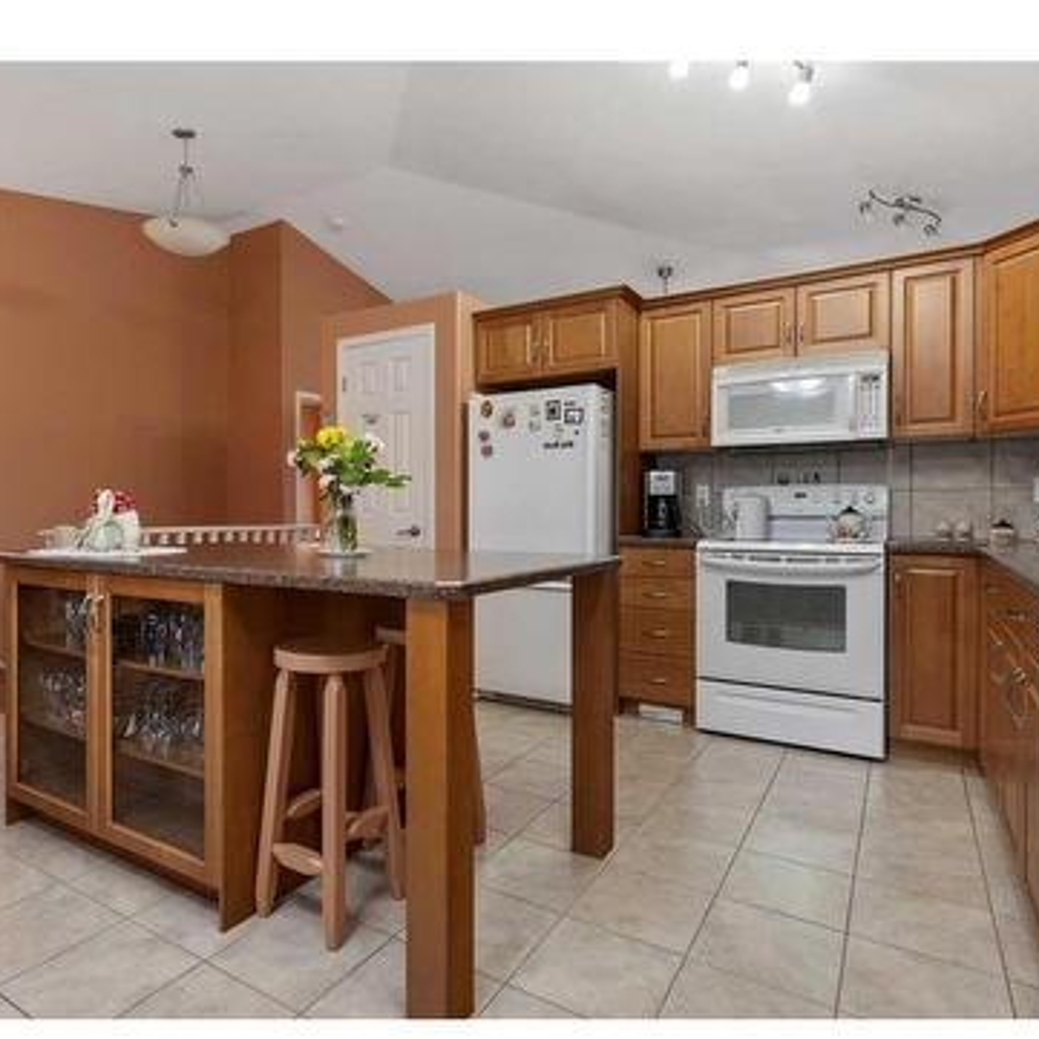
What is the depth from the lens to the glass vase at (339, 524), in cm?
204.7
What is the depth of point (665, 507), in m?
3.688
